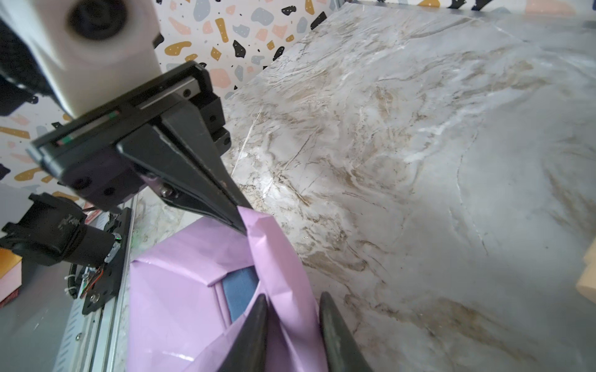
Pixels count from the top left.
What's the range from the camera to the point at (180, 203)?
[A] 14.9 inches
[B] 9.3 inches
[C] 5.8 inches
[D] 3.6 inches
C

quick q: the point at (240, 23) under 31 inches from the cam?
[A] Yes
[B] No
A

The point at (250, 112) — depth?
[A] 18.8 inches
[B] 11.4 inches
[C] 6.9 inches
A

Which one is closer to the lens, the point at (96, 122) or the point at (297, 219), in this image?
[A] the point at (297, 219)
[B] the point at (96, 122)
B

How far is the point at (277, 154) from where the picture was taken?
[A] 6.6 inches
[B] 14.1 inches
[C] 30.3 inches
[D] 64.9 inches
B

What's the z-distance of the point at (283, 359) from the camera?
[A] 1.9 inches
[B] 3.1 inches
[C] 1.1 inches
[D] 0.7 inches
B

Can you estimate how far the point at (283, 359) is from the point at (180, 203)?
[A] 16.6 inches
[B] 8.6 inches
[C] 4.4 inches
C

